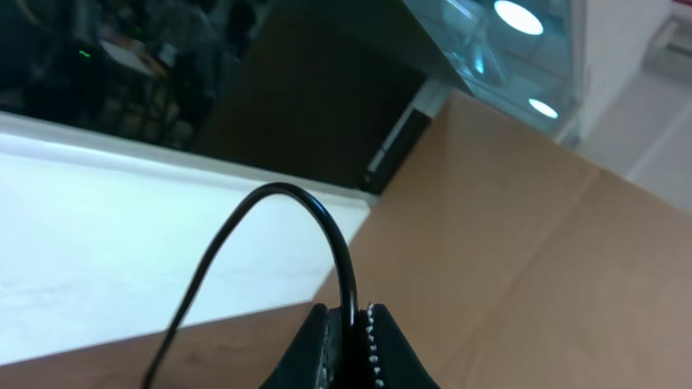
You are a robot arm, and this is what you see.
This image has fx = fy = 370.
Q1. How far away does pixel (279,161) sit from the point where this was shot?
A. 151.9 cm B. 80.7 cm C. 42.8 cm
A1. B. 80.7 cm

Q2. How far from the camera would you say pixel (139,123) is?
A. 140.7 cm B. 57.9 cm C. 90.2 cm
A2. B. 57.9 cm

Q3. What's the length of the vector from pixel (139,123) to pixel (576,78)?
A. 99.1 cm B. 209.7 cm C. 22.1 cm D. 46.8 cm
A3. B. 209.7 cm

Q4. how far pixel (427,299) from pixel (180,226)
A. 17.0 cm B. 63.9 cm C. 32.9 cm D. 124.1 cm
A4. B. 63.9 cm

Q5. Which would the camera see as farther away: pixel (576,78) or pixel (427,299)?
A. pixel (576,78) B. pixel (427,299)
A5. A. pixel (576,78)

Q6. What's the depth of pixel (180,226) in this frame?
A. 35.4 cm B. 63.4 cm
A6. B. 63.4 cm

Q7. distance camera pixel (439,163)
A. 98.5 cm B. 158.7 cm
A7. A. 98.5 cm

